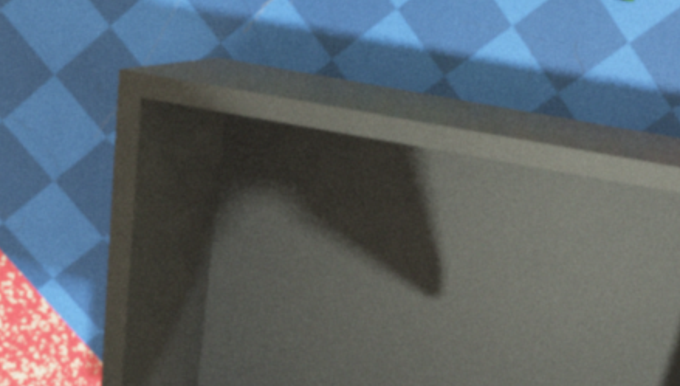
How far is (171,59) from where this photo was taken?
20.1 cm

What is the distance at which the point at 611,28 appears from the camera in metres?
0.183

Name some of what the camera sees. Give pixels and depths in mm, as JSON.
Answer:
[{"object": "bin", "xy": [497, 315], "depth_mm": 204}]

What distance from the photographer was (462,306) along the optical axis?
0.205 metres

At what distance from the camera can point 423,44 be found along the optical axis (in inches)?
7.50
